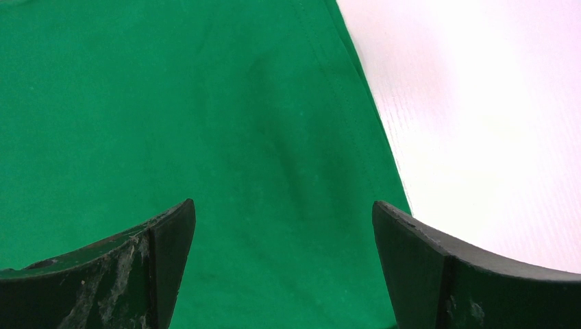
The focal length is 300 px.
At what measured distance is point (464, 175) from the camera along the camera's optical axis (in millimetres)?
199

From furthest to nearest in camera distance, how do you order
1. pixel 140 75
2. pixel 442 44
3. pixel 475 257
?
pixel 140 75
pixel 442 44
pixel 475 257

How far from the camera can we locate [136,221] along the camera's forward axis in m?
0.23

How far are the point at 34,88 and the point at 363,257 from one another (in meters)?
0.28

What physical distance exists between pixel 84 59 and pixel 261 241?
19.3 cm

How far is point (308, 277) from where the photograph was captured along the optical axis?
0.21 metres

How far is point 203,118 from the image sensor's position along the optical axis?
0.709 ft

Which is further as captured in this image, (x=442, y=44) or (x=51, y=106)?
(x=51, y=106)

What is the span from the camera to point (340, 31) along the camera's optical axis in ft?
0.66

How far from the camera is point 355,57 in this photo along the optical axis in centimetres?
20.2

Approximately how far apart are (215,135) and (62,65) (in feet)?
0.44

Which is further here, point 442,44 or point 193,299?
point 193,299

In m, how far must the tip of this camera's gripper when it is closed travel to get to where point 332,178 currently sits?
0.07

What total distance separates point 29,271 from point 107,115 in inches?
7.35

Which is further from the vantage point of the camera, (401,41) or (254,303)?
(254,303)

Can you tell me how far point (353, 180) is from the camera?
0.679 ft

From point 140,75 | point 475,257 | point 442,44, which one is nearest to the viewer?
point 475,257

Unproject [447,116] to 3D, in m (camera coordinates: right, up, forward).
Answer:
(0.106, 0.033, 0.198)

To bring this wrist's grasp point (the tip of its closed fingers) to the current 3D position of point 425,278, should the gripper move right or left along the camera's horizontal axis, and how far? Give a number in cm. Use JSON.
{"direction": "right", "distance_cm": 4.6}

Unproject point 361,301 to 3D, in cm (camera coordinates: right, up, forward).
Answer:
(5.0, -9.7, 21.1)

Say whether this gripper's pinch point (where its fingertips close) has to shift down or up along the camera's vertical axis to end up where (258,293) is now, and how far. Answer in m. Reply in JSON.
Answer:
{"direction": "down", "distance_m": 0.074}

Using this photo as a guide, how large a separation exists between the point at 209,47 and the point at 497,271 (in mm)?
211

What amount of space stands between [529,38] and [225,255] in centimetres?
25.4

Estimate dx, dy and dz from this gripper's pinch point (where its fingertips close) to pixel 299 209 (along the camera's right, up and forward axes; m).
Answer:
(0.010, -0.010, 0.063)

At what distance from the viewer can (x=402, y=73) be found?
0.655 ft

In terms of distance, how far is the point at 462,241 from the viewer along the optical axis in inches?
3.73

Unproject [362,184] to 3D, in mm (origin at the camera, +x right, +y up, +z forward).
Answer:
(50, -12, 206)
